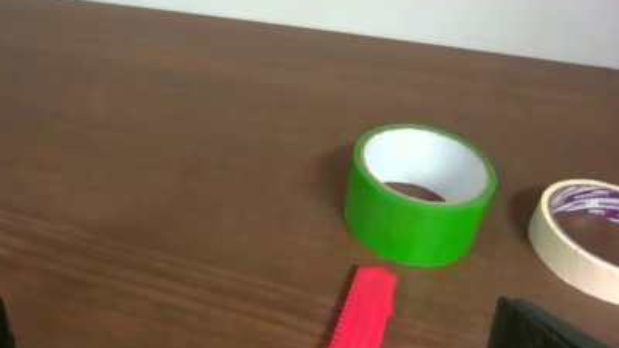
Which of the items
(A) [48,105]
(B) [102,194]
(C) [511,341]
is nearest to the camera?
(C) [511,341]

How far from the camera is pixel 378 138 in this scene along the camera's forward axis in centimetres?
35.7

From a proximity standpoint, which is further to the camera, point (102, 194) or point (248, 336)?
point (102, 194)

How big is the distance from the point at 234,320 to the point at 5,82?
350 mm

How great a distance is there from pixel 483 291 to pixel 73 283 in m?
0.25

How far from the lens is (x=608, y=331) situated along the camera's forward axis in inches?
12.25

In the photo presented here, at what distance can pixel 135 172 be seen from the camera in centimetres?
37.4

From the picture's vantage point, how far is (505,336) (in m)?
0.10

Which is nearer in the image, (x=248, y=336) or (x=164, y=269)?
(x=248, y=336)

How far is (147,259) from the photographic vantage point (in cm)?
31.1

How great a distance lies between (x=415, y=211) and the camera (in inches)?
11.95

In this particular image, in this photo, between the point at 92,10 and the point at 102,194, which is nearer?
the point at 102,194

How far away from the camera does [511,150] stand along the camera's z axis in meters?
0.45

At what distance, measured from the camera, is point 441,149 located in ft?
1.20

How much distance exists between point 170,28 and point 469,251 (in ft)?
1.39

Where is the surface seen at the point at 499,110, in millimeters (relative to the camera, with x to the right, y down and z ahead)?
(180, -62, 500)

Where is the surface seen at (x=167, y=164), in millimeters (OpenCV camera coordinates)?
(-111, -7, 384)

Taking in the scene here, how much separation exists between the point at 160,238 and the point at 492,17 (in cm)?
45.5

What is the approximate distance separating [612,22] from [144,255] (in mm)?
547

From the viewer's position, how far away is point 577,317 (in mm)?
316

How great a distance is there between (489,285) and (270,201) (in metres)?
0.15

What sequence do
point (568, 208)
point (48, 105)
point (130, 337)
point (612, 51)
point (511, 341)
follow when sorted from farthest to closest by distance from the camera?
point (612, 51) > point (48, 105) > point (568, 208) > point (130, 337) > point (511, 341)

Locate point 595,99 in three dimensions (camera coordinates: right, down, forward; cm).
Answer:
(28.7, -7.6, 53.5)
